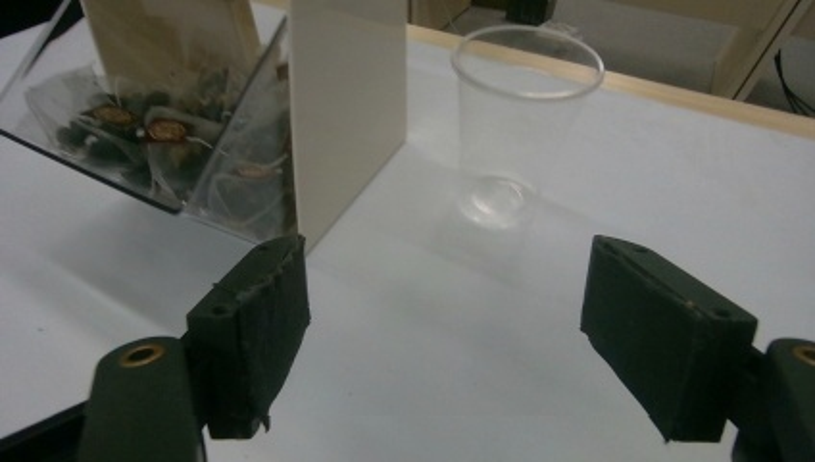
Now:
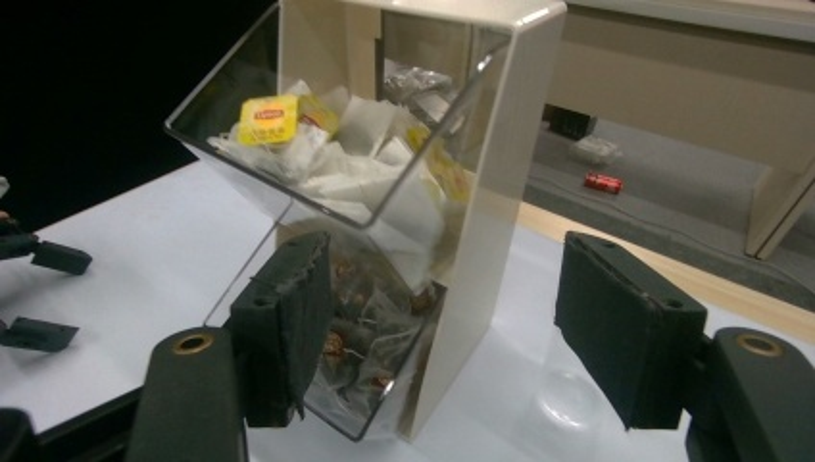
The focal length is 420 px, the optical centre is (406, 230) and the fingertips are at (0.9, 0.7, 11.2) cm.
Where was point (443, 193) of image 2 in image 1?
out of view
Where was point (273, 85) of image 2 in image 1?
out of view
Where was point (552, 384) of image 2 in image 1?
[476, 188]
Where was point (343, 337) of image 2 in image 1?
[187, 127]
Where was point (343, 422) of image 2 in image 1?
[167, 200]
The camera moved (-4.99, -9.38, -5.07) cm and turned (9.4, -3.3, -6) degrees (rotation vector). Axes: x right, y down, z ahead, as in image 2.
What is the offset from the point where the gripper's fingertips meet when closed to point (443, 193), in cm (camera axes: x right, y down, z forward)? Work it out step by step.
Same point in image 1: out of view, so can't triangulate
Depth ~ 19.8 cm
Right of the camera = (x - centre x) * depth / focal length = (443 - 406) * 19.8 / 420 = 1.7 cm
Down from the camera = (y - centre y) * depth / focal length = (193 - 230) * 19.8 / 420 = -1.7 cm
From the fingertips = (right, down, depth) - fingertips = (1.7, -1.7, 19.8) - (0.9, 0.7, 11.2) = (0.8, -2.4, 8.6) cm
Between the fingers? no
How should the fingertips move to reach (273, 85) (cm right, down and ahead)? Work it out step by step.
Same point in image 1: out of view, so can't triangulate
Depth ~ 23.9 cm
Right of the camera = (x - centre x) * depth / focal length = (273 - 406) * 23.9 / 420 = -7.6 cm
Down from the camera = (y - centre y) * depth / focal length = (85 - 230) * 23.9 / 420 = -8.3 cm
From the fingertips = (right, down, depth) - fingertips = (-7.6, -8.3, 23.9) - (0.9, 0.7, 11.2) = (-8.5, -9.0, 12.7) cm
Between the fingers? no
